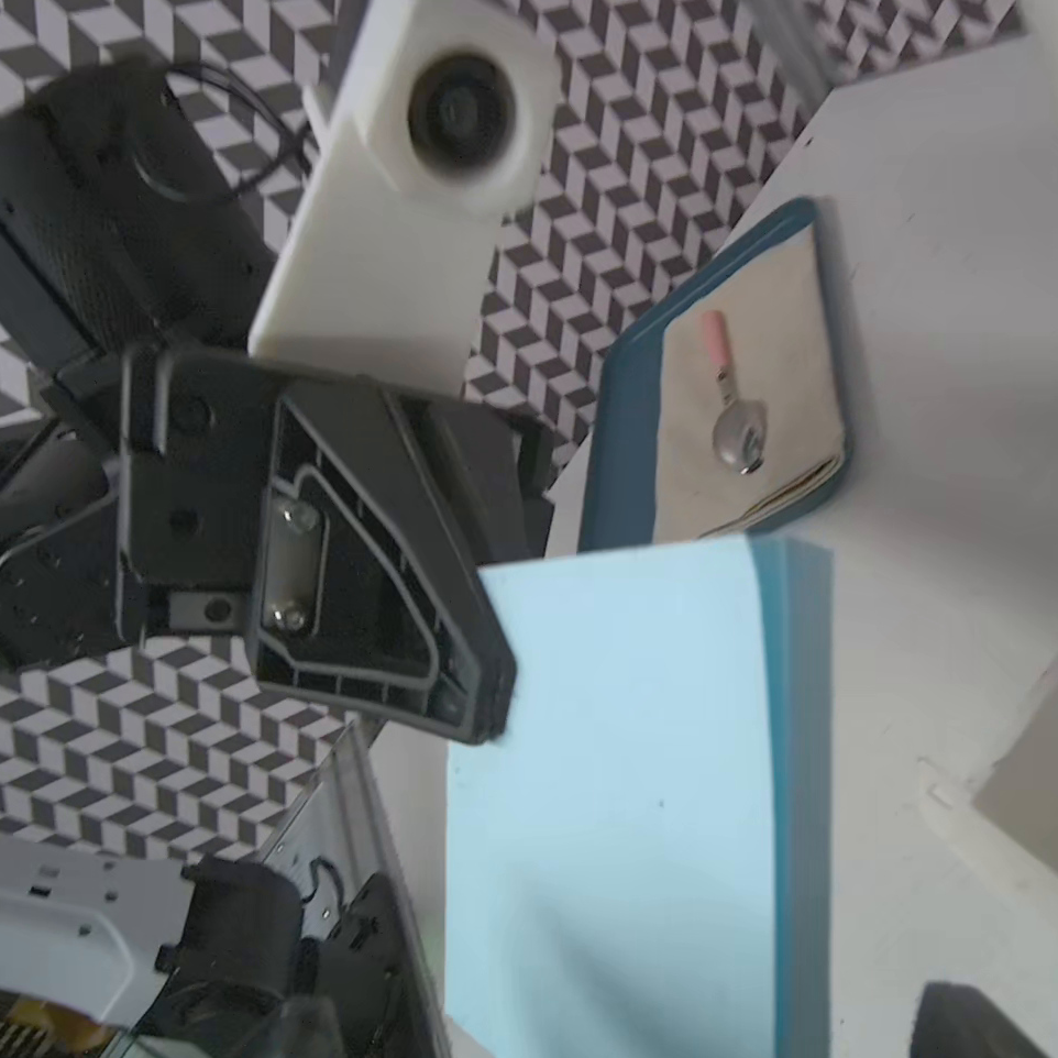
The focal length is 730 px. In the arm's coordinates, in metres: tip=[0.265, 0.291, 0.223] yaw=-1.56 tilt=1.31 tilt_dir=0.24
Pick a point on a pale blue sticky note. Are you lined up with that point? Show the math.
Pale blue sticky note: at (637, 938)
Spot straight below the gripper: (621, 1034)
Error right in the image ≈ 0.007 m
Error up in the image ≈ 0.009 m
Image right, in the arm's axes = (cos(yaw), sin(yaw)) = (cos(-1.56), sin(-1.56)) = (0.011, -1.000)
Image up, in the arm's axes = (-sin(yaw), cos(yaw)) = (1.000, 0.011)
Move = error right * image right + error up * image up = 0.007 * (0.011, -1.000) + 0.009 * (1.000, 0.011) = (0.009, -0.007) m
New position = tip + move = (0.265, 0.291) + (0.009, -0.007) = (0.274, 0.284) m
Distance to move = sqrt(0.009^2 + (-0.007)^2) = 0.011 m
Lined up (within 0.02 m)? 0.011 < 0.02, so yes
